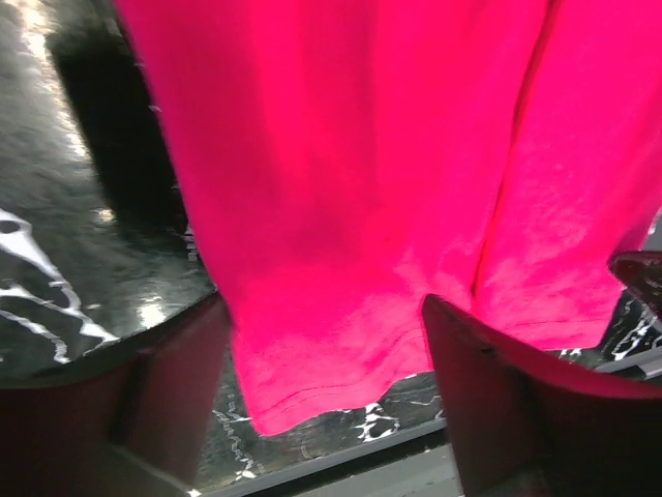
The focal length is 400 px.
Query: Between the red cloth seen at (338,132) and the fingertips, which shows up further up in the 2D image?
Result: The red cloth seen at (338,132).
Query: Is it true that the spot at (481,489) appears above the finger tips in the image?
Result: No.
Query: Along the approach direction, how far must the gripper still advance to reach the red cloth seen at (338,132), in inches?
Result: Approximately 1.2in.
